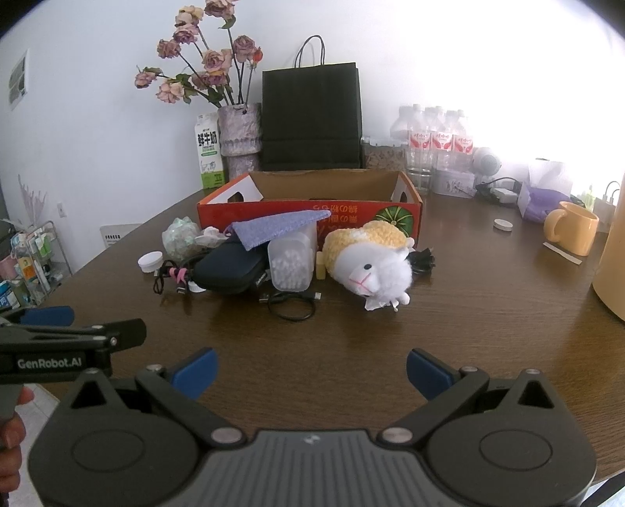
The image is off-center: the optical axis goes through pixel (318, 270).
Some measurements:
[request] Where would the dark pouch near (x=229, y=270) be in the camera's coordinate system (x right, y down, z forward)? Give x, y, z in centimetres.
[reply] (-8.5, -1.2, 28.5)
